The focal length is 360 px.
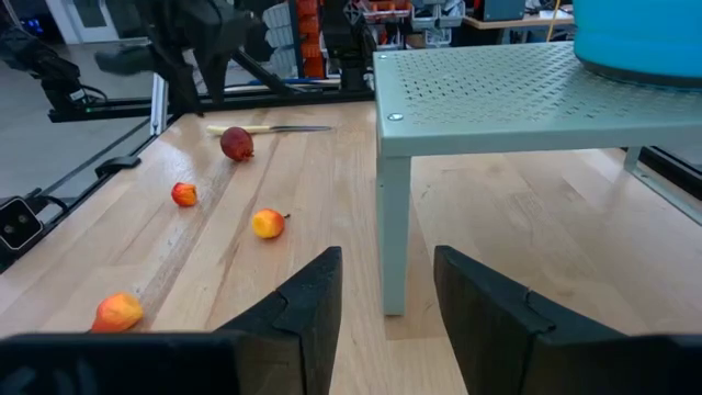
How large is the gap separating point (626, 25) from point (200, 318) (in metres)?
0.366

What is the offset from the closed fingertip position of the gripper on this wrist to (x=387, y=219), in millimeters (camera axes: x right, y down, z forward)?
(11, -6, 117)

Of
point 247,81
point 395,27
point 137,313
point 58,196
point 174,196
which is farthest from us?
point 395,27

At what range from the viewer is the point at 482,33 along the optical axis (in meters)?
2.180

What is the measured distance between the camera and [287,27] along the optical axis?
2.577 m

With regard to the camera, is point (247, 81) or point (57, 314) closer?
point (57, 314)

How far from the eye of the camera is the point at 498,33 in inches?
85.63

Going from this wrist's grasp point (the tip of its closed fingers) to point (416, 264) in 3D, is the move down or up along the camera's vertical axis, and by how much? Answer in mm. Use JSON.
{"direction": "down", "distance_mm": 40}

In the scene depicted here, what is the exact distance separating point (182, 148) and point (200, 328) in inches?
15.43

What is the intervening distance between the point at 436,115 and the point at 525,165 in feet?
1.021

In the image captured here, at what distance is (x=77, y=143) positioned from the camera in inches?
101.80

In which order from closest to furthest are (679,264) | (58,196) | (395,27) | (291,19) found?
(679,264)
(58,196)
(395,27)
(291,19)

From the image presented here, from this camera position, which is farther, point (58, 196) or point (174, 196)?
point (58, 196)

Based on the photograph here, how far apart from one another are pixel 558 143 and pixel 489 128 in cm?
3.7

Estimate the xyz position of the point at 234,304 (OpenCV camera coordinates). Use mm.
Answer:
(-99, 87, 299)

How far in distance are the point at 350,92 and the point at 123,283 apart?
53.6 cm

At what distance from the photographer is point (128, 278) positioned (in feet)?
1.088

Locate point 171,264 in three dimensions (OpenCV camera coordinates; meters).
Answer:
(-0.175, 0.062, 0.344)

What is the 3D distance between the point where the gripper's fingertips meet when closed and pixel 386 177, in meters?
0.104

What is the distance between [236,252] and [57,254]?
19.2 centimetres

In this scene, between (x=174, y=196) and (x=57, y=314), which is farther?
(x=174, y=196)

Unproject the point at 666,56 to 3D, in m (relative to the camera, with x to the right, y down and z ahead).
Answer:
(0.190, -0.088, 0.216)

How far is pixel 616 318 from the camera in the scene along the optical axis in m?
0.266

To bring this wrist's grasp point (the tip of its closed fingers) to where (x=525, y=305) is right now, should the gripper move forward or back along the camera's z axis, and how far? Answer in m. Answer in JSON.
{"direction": "back", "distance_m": 0.041}

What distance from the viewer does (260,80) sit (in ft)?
2.317

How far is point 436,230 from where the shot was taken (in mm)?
365

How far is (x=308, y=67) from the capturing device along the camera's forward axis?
8.864 ft
